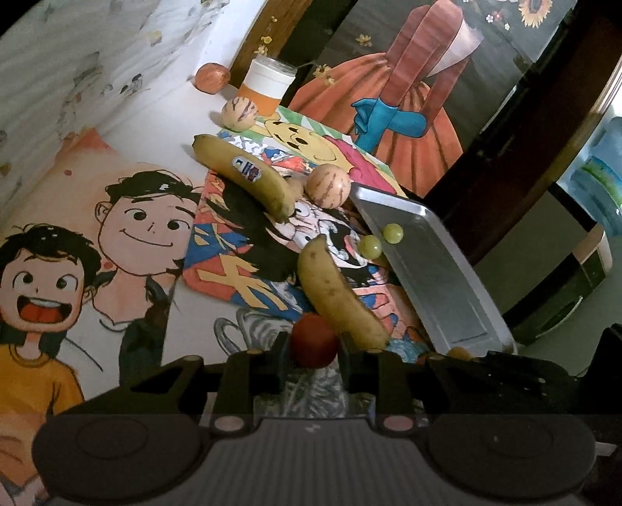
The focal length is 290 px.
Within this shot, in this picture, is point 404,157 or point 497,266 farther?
point 404,157

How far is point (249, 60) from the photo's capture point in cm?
44.7

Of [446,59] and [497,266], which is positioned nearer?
[446,59]

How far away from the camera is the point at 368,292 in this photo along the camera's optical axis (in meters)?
0.27

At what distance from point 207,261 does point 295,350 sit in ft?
0.30

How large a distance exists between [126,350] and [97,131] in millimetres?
217

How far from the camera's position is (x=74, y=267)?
128 mm

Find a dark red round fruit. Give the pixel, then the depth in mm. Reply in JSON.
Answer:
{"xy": [314, 345], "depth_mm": 139}

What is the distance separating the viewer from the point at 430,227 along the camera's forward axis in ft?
1.51

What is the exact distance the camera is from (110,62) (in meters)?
0.12

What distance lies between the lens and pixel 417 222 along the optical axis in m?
0.45

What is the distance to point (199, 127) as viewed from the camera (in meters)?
0.32

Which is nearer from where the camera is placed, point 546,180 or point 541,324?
point 546,180

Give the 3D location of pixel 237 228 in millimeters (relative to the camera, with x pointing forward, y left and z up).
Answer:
(231, 63, 34)

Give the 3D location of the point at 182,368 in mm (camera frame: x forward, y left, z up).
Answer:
(87, 44, -33)

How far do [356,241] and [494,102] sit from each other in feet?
2.91

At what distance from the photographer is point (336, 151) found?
51.8 cm

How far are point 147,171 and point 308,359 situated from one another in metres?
0.21
